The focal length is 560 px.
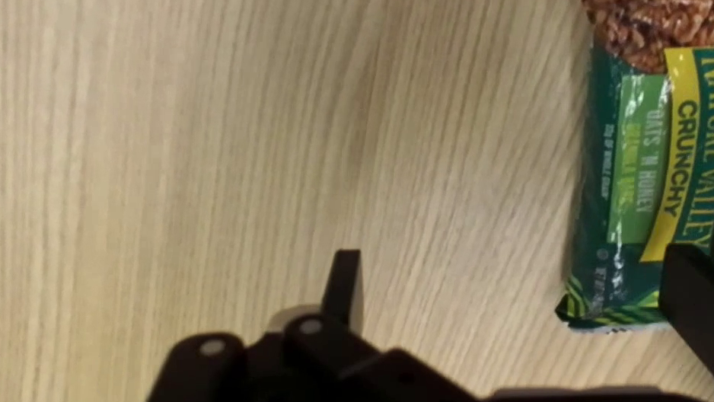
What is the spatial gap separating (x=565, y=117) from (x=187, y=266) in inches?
5.93

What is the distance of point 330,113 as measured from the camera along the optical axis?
192 mm

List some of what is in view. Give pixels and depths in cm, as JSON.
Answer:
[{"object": "green Nature Valley granola bar", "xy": [645, 151], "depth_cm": 15.8}]

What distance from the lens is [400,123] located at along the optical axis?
19.0cm

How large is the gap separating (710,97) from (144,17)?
0.18 m

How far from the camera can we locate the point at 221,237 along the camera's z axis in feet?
0.71

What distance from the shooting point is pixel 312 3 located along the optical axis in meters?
0.18

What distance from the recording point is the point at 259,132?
0.650 feet

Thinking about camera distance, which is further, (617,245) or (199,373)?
(617,245)

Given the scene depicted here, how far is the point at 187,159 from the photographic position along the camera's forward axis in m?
0.21

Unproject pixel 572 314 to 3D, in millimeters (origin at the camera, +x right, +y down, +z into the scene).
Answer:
(76, 40, 189)

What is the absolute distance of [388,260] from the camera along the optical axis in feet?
0.69

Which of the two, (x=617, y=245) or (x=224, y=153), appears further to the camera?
(x=224, y=153)

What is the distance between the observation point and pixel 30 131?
0.21 meters

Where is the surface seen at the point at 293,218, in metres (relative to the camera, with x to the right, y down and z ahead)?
(-0.023, 0.007, 0.209)

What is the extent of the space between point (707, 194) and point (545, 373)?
97 mm

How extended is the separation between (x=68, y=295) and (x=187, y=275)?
0.168 ft

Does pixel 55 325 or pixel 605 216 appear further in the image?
pixel 55 325
